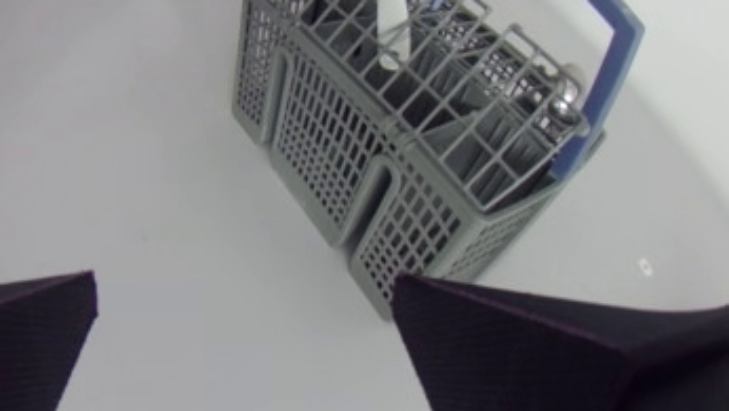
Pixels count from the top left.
camera-to-smooth table at (x=123, y=123) minus camera-to-grey lattice cutlery basket at (x=441, y=142)? A rough figure will do. With the grey lattice cutlery basket at (x=441, y=142) set to zero depth, the smooth table at (x=123, y=123) sits at 0.09 m.
Let me know the depth of the spot at pixel (x=175, y=163). A rough figure will do. In this image, the depth of the spot at pixel (x=175, y=163) is roughly 0.32 m.
what is distance of the spot at pixel (x=392, y=346) to the camera
A rough figure will do. In this image, the depth of the spot at pixel (x=392, y=346) is roughly 0.29 m.
Okay, the spot at pixel (x=289, y=338) versus the spot at pixel (x=239, y=165): which one's closer to the camera? Between the spot at pixel (x=289, y=338) and the spot at pixel (x=239, y=165), the one that comes first in depth is the spot at pixel (x=289, y=338).
